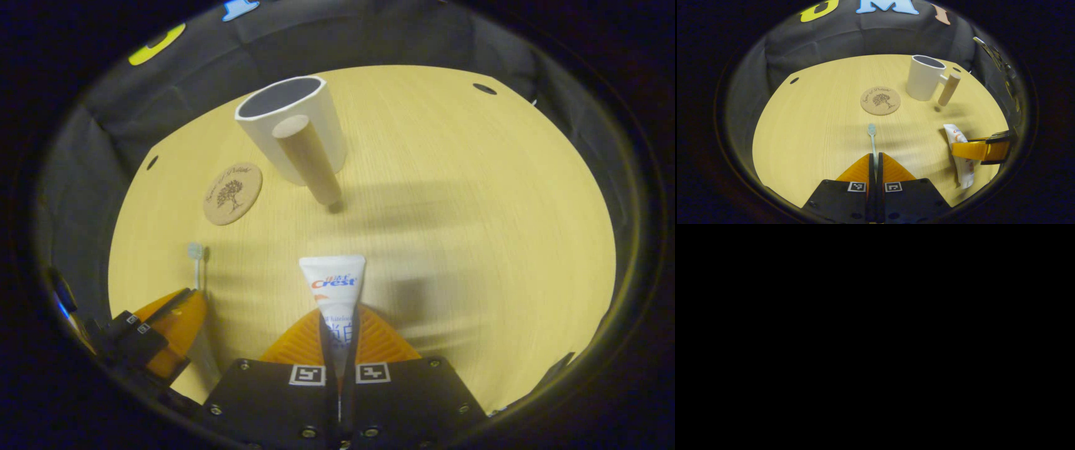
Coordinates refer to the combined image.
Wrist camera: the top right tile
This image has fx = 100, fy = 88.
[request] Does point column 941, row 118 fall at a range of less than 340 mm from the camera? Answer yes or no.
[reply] Yes
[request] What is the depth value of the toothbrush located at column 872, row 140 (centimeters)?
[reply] Estimated at 17.3 cm.
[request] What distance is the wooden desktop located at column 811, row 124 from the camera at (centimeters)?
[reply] 20.5 cm, roughly.
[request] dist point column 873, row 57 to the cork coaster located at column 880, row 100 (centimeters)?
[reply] I'd say 32.4 cm.
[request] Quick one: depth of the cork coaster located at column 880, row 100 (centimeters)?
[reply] Maybe 23.6 cm.
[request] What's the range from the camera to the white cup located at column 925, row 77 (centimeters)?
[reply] The camera is 18.1 cm from the white cup located at column 925, row 77.
